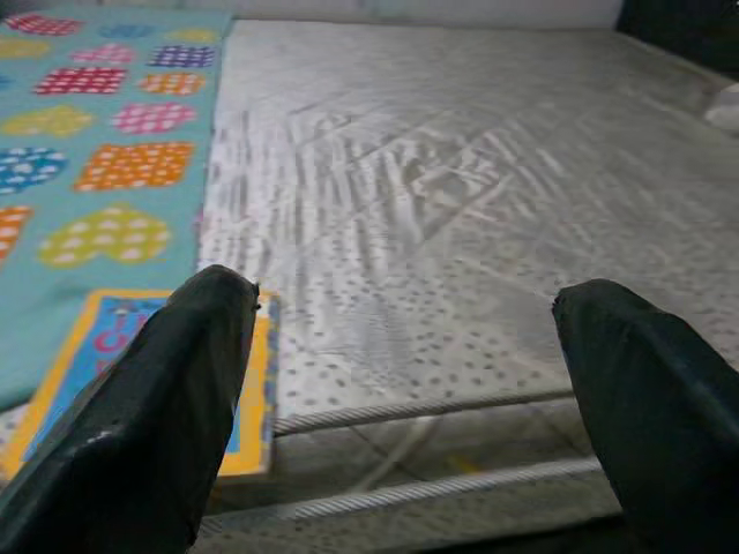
Does the gap between the lens and the point at (328, 279) exceed 900 mm? (Y/N) N.
camera to the point at (281, 262) distance pls
I need it in millimetres. 499 mm.
Need to know if the point at (299, 179) is further from the camera than the point at (408, 121). (Y/N) N.
What distance separates the point at (333, 70) from the camera? I need it in millimetres. 1018 mm.
How far does the camera sit from the point at (575, 503)? I need it in millimetres. 443 mm.
